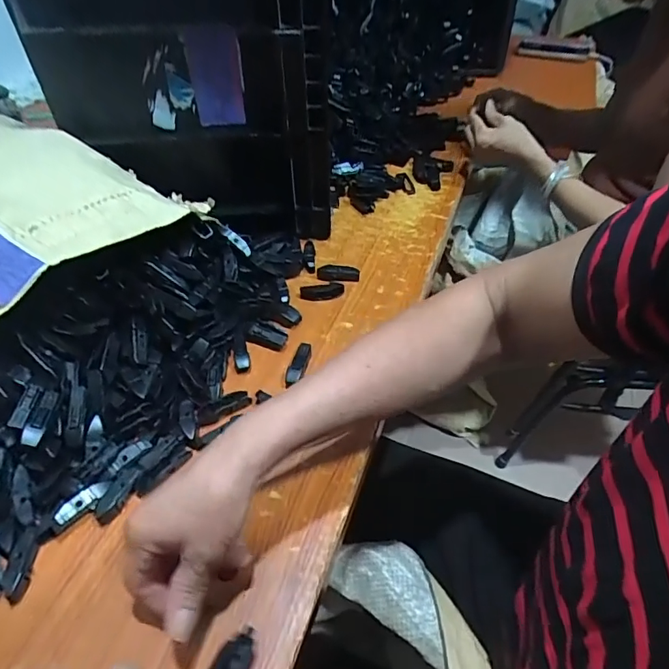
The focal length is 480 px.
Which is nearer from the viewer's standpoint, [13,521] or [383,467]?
[13,521]

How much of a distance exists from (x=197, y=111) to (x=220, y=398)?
32.7cm

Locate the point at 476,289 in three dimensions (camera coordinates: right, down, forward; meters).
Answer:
(0.102, -0.033, 0.345)

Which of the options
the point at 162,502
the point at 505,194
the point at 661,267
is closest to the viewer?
the point at 661,267

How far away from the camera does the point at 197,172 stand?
57.8 centimetres

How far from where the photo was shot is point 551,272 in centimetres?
33.0

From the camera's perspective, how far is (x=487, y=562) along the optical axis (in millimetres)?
449

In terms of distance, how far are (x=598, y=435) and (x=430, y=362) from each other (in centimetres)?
101.2

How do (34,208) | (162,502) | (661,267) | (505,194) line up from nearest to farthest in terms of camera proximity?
(661,267)
(162,502)
(34,208)
(505,194)

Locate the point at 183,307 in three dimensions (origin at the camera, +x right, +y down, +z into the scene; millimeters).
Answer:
(-152, -27, 483)

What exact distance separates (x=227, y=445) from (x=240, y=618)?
13.2 centimetres

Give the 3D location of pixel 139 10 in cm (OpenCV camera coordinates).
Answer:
(-23.3, -38.9, 57.6)

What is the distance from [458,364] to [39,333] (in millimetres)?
368

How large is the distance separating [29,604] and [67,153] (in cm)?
41.9

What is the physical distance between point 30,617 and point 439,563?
0.340 m

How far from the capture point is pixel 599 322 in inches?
11.20

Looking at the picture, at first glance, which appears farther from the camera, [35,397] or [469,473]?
[469,473]

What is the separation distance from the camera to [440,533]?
48.4cm

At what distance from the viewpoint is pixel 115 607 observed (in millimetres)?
352

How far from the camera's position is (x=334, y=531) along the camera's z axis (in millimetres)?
389

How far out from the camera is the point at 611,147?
2.250ft

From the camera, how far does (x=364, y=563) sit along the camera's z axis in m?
0.463

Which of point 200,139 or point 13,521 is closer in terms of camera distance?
point 13,521
